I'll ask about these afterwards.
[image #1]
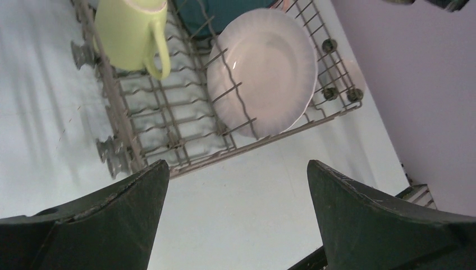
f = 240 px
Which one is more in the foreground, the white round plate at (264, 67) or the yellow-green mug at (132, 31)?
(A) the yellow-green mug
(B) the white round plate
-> A
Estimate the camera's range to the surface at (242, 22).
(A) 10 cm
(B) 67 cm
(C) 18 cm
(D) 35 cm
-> D
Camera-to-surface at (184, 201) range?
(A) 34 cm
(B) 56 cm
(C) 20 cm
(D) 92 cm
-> A
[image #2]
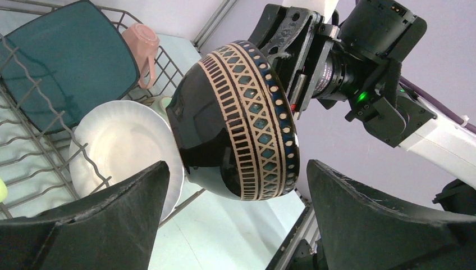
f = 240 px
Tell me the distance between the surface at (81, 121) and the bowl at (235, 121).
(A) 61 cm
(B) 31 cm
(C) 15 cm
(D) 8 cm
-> B
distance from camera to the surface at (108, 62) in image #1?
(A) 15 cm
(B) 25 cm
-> B
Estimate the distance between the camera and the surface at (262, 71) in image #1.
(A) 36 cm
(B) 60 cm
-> A
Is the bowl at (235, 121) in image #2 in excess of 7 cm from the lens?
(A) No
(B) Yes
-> B
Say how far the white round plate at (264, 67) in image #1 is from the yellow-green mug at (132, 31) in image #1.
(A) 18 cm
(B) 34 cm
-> A
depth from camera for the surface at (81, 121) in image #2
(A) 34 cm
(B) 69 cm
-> A
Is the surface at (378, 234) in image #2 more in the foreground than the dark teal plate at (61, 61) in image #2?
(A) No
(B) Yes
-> B
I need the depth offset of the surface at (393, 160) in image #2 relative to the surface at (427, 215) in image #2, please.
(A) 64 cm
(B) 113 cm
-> A
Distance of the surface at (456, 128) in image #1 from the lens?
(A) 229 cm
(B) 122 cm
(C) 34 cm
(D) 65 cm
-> D
